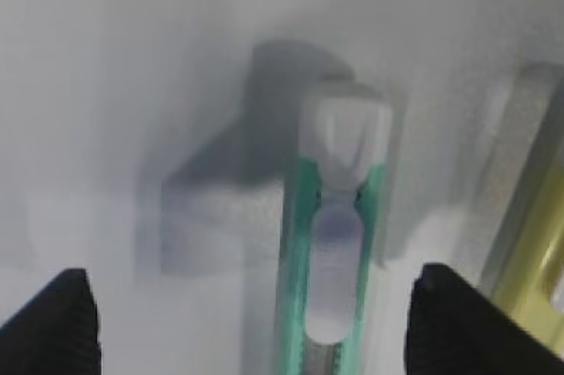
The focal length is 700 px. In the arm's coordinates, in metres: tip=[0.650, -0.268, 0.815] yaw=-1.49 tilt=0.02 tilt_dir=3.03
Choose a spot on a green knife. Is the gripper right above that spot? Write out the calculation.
Green knife: pixel (326, 308)
Where the gripper would land: (247, 235)
Error right in the picture ≈ 0.014 m
Error up in the picture ≈ -0.007 m
Picture right, in the arm's axes = (cos(yaw), sin(yaw)) = (cos(-1.49), sin(-1.49)) = (0.081, -0.997)
Picture up, in the arm's axes = (-sin(yaw), cos(yaw)) = (0.997, 0.081)
Move = error right × picture right + error up × picture up = 0.014 × (0.081, -0.997) + (-0.007) × (0.997, 0.081) = (-0.006, -0.015) m
New position = tip + move = (0.650, -0.268) + (-0.006, -0.015) = (0.644, -0.283) m
Length of the move = √((-0.006)² + (-0.015)²) = 0.016 m
Lined up (within 0.02 m)? 0.016 < 0.02, so yes
